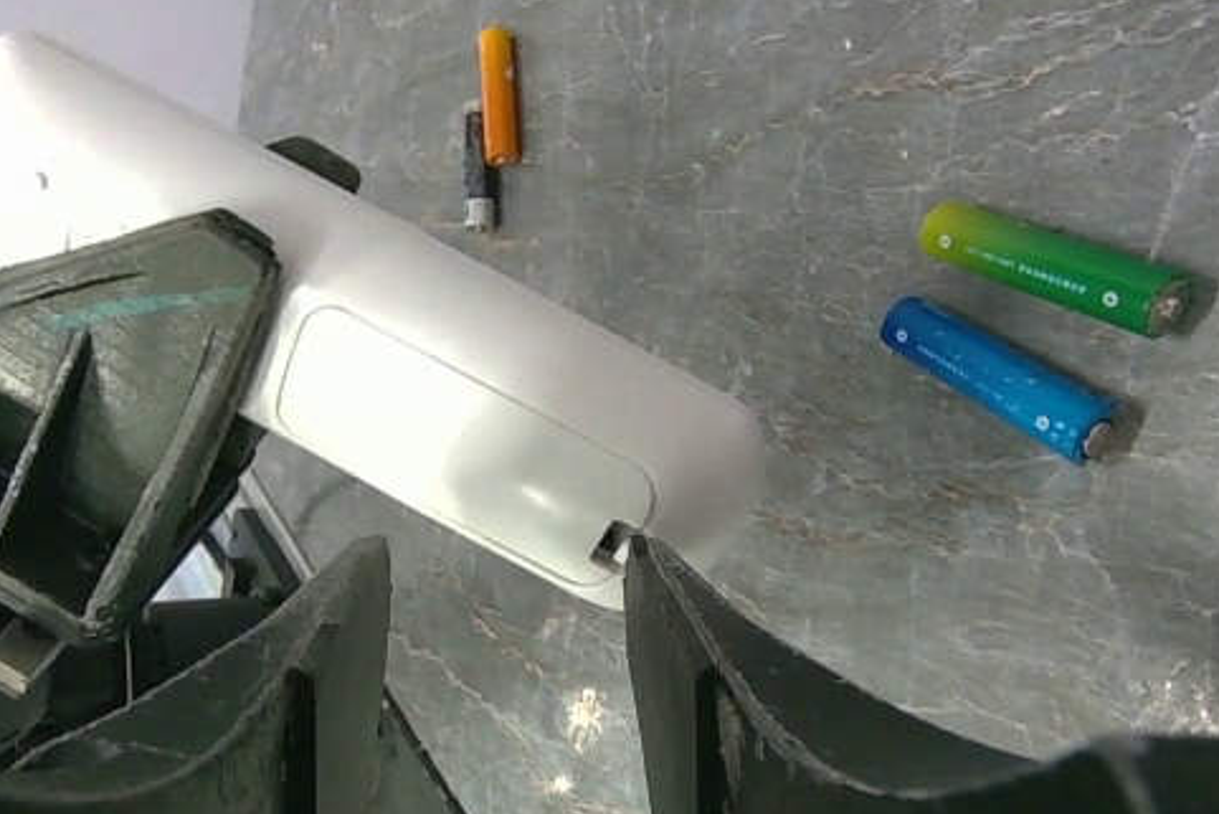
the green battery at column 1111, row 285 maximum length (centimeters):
4.3
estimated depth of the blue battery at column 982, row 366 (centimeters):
16.3
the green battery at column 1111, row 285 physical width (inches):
0.4
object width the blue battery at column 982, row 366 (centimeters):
1.1
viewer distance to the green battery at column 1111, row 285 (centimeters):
14.5
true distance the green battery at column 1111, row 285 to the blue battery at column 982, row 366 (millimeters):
24
